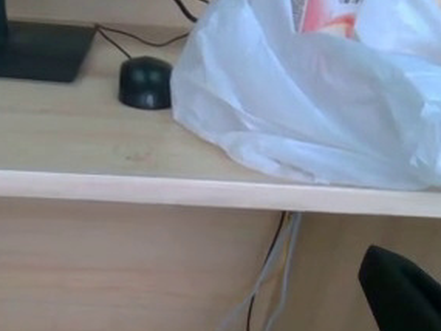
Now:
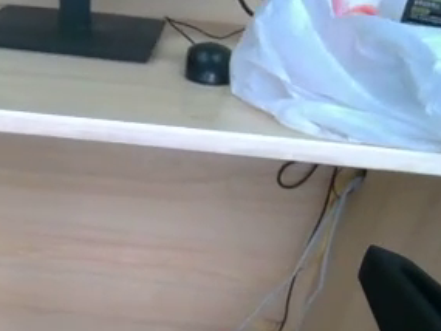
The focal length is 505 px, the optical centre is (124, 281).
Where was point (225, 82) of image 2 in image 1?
[165, 106]
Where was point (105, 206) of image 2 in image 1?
[47, 230]
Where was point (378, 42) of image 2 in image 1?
[350, 72]
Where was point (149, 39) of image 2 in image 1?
[76, 54]
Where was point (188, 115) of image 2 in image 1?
[121, 155]
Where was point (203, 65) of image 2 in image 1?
[139, 86]
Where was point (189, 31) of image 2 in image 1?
[122, 39]
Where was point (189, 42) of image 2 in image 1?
[122, 55]
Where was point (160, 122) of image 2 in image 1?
[86, 170]
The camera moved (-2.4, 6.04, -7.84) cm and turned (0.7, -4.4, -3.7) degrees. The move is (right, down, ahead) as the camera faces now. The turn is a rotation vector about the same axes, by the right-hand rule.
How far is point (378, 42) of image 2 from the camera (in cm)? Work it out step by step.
Match in image 1: (350, 72)
Lens distortion: too large to triangulate
Estimated depth ≈ 34.4 cm
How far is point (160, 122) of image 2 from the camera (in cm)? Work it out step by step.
Match in image 1: (86, 170)
Lens distortion: small
Without the rotation = (86, 170) rotated by (-0.7, 4.4, 3.7) degrees = (132, 176)
Parallax in y = 176 - 122 = 54 px
Pixels from centre = 176 - 281 = -105 px
Depth = (focal length × move down - pixels from centre × move ahead) / parallax = (505 × 6.04 - (-105) × (-7.84)) / 54 = (3050.2 - 823.2) / 54 = 2227 / 54 = 41.2 cm
